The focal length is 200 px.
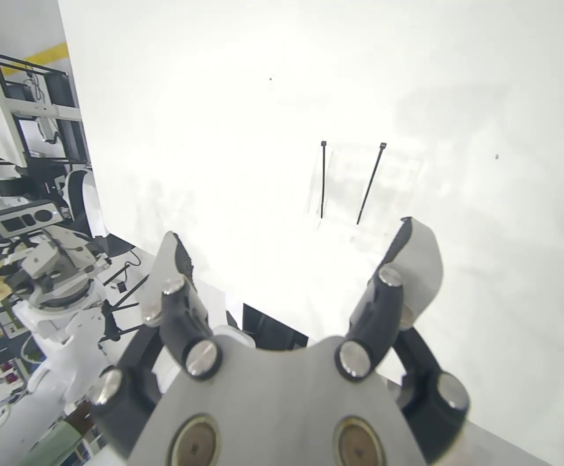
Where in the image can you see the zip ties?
(323, 178)

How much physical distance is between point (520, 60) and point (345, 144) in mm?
140

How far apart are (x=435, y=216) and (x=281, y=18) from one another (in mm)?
265

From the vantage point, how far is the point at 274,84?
0.24 m

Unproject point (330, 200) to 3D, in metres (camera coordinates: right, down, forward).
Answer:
(0.043, -0.023, 0.248)

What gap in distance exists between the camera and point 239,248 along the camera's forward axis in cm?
35.3

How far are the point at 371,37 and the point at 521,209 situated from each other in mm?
203

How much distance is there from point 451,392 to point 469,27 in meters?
0.24

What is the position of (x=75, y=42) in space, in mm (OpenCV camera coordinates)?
(-445, -356, 388)

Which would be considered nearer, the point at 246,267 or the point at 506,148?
the point at 506,148

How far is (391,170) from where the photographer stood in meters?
0.21

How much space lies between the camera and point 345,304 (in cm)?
27.5

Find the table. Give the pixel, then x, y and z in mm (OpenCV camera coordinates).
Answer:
[220,88], at (-105, -181, 272)

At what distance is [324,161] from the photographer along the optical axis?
0.722ft

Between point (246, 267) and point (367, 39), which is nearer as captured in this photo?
point (367, 39)

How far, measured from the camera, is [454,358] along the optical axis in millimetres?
225

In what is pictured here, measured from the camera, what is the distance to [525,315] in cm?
18.5

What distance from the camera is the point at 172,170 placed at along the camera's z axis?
372 millimetres

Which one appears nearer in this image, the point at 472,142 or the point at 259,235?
the point at 472,142
